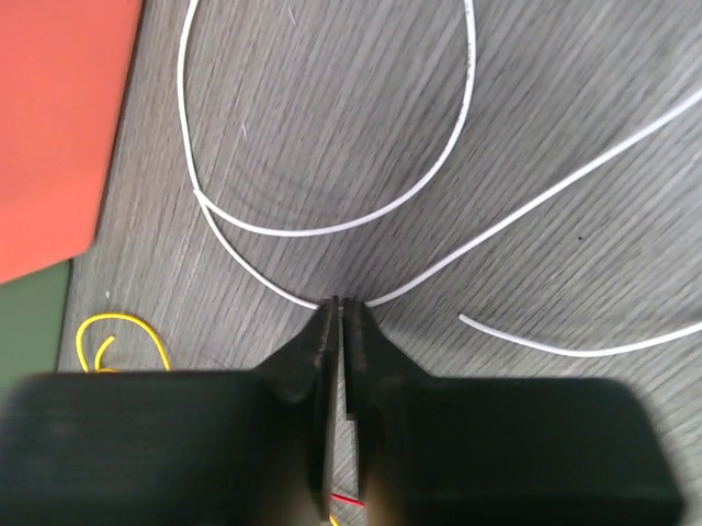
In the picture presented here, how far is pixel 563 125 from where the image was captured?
10.6 centimetres

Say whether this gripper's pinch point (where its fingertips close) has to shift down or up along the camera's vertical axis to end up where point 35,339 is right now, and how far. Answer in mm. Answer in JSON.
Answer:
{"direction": "down", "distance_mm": 22}

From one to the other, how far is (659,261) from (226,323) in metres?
0.154

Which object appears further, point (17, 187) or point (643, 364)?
point (17, 187)

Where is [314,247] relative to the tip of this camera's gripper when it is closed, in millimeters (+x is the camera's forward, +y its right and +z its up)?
(1, -11, 23)

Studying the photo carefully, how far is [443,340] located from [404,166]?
5.8 centimetres

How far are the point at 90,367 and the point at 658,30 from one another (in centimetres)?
28.8

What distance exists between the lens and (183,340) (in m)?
0.200

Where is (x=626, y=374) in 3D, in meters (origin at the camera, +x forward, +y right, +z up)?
(0.120, 0.078, -0.032)

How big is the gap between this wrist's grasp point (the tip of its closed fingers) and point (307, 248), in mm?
27

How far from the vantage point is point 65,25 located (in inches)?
4.90

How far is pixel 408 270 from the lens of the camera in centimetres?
13.8

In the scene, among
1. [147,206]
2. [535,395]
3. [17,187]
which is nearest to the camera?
[535,395]

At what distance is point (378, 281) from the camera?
144 millimetres

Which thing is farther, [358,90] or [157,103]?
[157,103]

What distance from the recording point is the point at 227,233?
0.540ft

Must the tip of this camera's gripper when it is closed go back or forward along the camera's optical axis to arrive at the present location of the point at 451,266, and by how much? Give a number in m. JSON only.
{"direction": "back", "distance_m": 0.018}

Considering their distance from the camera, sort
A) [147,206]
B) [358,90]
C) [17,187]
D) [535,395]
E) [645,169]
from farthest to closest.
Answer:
[147,206]
[17,187]
[358,90]
[645,169]
[535,395]

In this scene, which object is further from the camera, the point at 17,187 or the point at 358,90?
the point at 17,187

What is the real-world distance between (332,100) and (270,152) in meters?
0.029

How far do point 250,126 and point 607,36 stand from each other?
0.339ft

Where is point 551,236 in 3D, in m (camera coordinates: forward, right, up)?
(0.116, 0.054, 0.007)

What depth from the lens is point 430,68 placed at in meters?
0.114

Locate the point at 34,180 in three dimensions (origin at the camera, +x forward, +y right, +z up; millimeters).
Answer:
(150, -112, 29)

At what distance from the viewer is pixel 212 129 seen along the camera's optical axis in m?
0.150

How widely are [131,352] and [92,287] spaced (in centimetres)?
3.8

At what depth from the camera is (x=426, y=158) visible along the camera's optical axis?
0.123m
